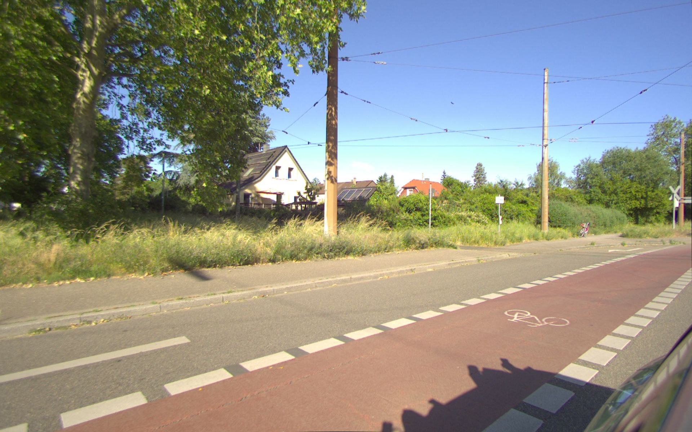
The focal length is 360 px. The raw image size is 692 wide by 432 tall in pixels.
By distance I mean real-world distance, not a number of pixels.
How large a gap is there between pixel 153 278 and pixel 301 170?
3423cm

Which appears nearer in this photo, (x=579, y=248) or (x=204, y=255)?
(x=204, y=255)

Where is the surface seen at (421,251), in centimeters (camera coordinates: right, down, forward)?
(287, 136, 1276)

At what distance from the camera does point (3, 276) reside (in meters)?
6.21

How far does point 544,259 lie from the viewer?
12160mm

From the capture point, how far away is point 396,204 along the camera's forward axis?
21887 mm

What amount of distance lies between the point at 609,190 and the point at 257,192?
138 feet

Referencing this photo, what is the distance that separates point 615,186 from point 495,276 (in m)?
45.3

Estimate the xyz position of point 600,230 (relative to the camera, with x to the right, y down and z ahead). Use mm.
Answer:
(20024, 1419, 27644)

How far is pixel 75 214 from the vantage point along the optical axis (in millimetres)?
9457

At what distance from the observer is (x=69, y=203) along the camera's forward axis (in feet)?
30.8

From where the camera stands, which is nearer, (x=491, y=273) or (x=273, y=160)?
(x=491, y=273)

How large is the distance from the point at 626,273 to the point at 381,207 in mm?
14050

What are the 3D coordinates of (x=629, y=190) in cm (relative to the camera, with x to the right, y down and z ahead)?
(3512, -253, 4365)

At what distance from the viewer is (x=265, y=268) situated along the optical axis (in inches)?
337

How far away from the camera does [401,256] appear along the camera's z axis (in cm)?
1119

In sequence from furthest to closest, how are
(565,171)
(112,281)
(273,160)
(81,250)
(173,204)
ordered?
(565,171) → (173,204) → (273,160) → (81,250) → (112,281)

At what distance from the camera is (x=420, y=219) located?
2201 centimetres

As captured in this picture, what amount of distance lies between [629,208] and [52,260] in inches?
2026

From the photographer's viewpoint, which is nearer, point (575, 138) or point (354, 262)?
point (354, 262)

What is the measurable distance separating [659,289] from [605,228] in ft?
86.8

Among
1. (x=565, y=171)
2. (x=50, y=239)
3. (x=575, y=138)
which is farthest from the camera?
(x=565, y=171)

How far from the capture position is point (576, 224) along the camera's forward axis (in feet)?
86.1
